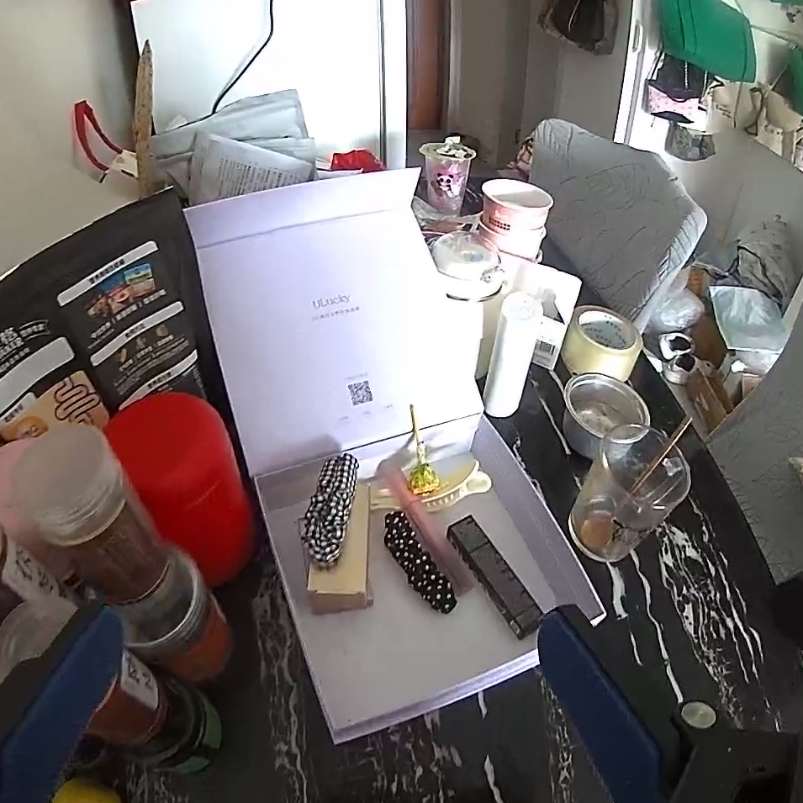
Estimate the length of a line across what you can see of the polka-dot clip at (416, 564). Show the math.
True span ≈ 9.8 cm
Opposite edges: (385, 517), (449, 612)
Span in the image = √((449 − 385)² + (612 − 517)²) = 115 px
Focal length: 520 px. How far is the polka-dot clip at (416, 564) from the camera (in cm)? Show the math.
Depth = focal length × true span ÷ span in the image = 520 × 9.8 ÷ 115 = 44.3 cm
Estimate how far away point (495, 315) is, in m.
0.50
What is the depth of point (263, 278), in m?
0.46
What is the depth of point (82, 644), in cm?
9.0
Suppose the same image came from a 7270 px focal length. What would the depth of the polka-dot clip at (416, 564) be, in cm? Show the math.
Depth = focal length × true span ÷ span in the image = 7270 × 9.8 ÷ 115 = 619.5 cm
